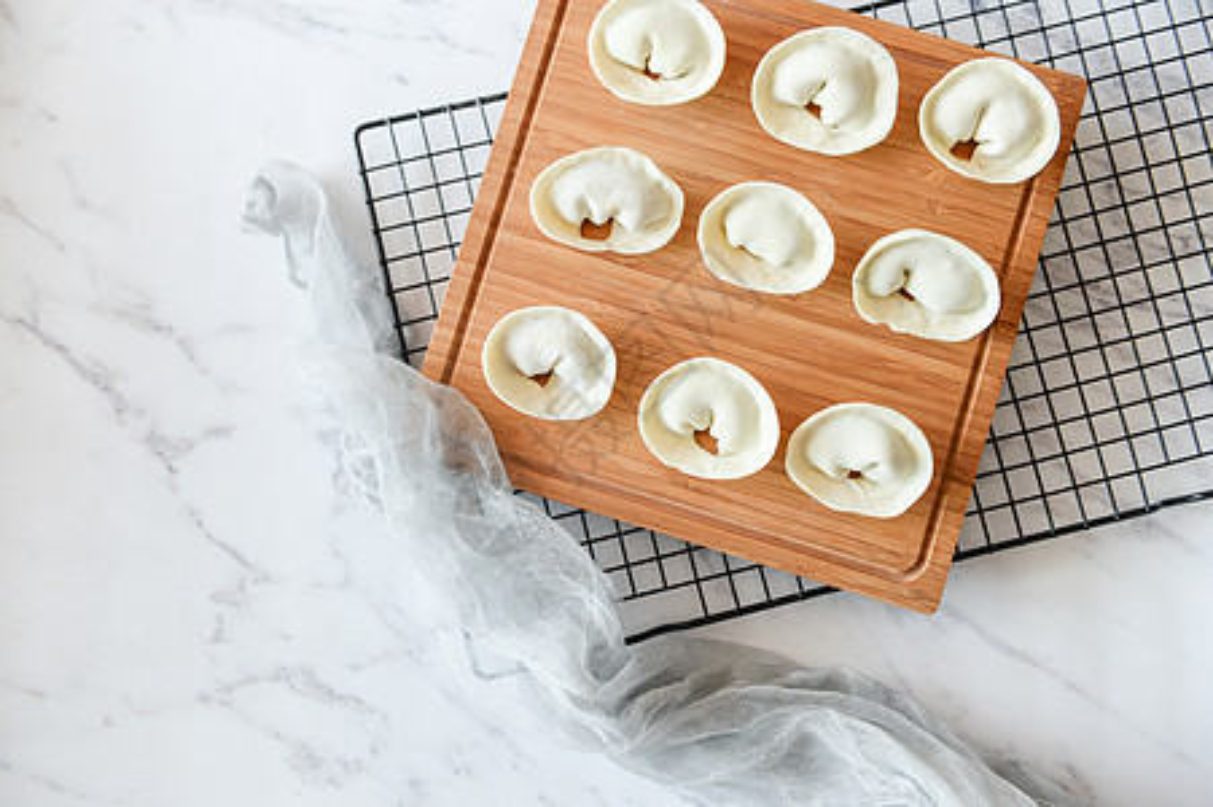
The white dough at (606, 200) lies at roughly 81 cm from the camera.
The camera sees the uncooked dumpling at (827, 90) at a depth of 81 cm.
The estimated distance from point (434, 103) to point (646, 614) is 26 cm.
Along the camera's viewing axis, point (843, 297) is 82 cm out.
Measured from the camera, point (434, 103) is 89 cm away.
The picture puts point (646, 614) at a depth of 86 cm.
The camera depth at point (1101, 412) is 86 cm.
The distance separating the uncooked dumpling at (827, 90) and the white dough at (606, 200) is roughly 11 cm.
